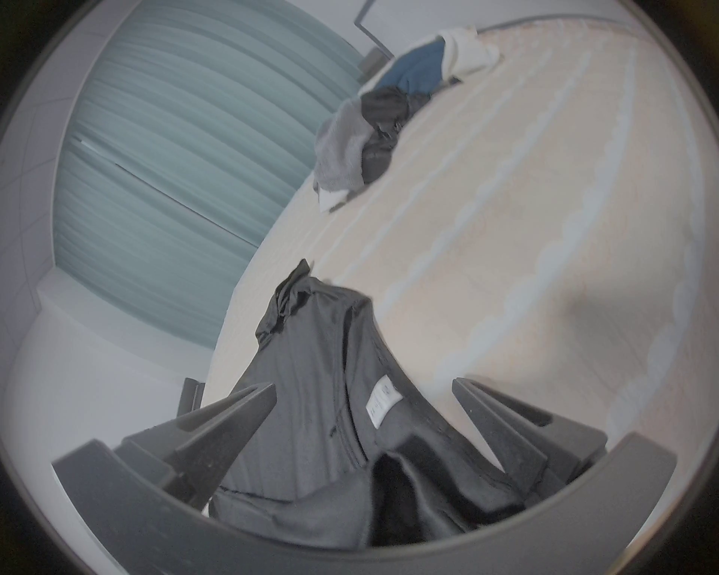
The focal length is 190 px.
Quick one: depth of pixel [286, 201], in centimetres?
It's 138cm away.
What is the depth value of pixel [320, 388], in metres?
It's roughly 0.17m from the lens.
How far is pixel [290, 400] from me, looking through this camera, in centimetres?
Somewhere near 20cm.
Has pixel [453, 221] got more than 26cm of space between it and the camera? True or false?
false
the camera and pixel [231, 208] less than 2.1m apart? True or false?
true
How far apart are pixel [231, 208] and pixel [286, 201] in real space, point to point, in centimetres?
~45cm
